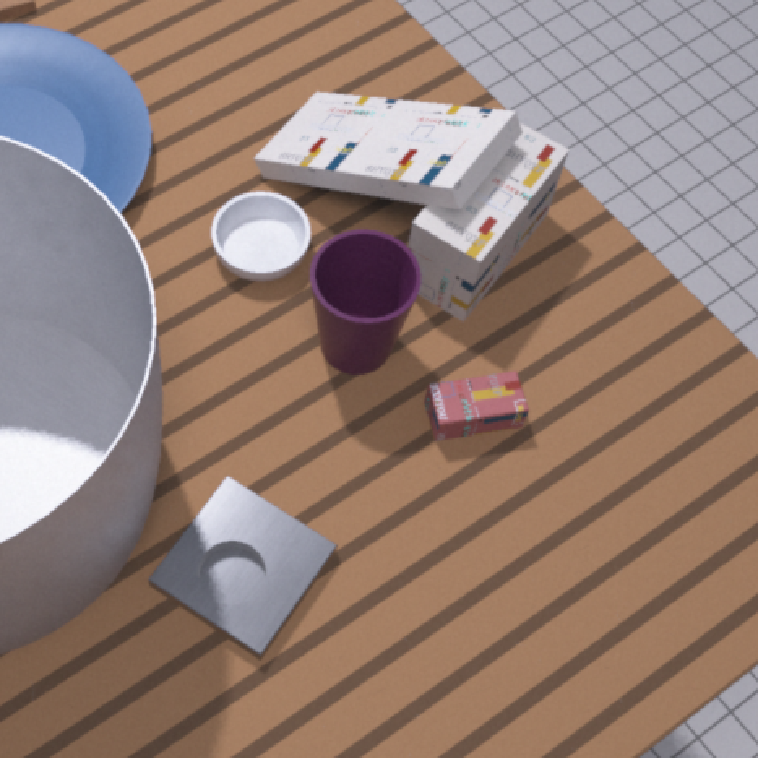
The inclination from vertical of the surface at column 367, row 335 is 7 degrees.
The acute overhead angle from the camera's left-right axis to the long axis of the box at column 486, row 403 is 13 degrees.
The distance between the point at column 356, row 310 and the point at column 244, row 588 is 199 millimetres.
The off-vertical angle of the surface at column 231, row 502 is 90 degrees.
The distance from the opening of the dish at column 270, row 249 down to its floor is 18 millimetres.
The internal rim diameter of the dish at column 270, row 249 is 59 millimetres.
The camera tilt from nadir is 30 degrees.
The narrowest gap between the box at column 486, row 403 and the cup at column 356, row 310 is 33 millimetres.
